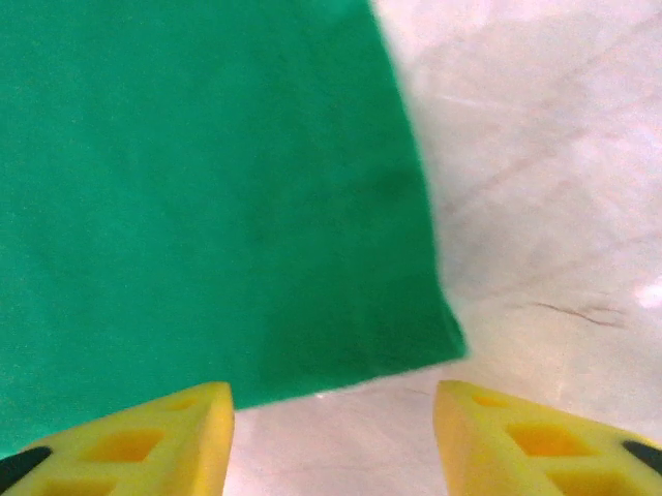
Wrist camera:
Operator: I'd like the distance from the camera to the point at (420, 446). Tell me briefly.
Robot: Approximately 4.3 inches.
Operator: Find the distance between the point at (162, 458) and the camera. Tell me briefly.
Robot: Roughly 2.4 inches from the viewpoint.
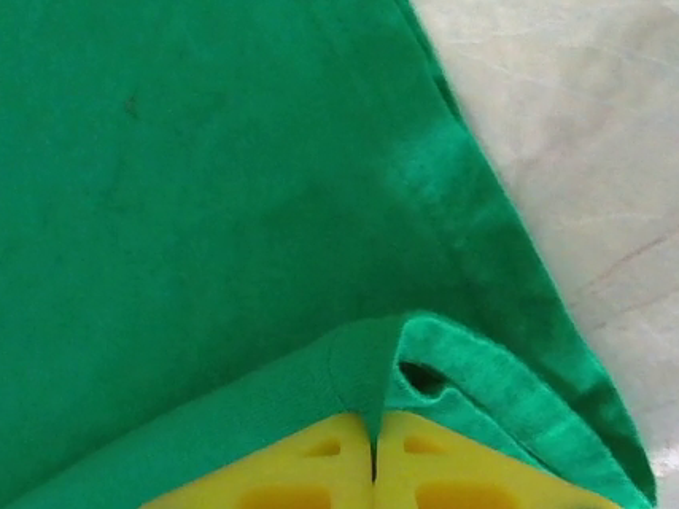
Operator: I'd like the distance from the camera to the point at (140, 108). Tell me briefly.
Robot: Approximately 7.1 inches.
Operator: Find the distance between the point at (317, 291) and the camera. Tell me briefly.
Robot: Roughly 6.8 inches from the viewpoint.
